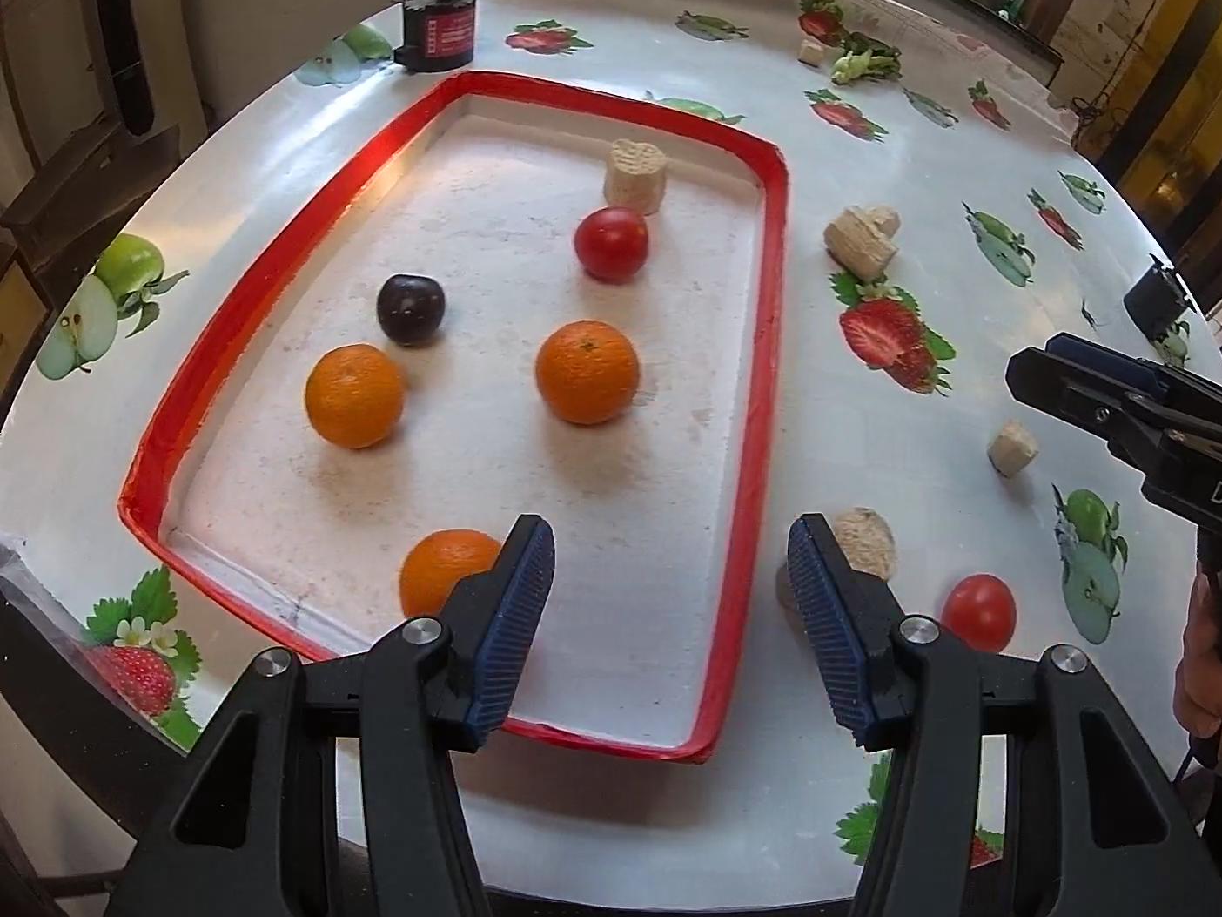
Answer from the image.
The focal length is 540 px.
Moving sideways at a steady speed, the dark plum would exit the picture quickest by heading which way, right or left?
left
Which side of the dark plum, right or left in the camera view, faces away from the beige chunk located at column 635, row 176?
left
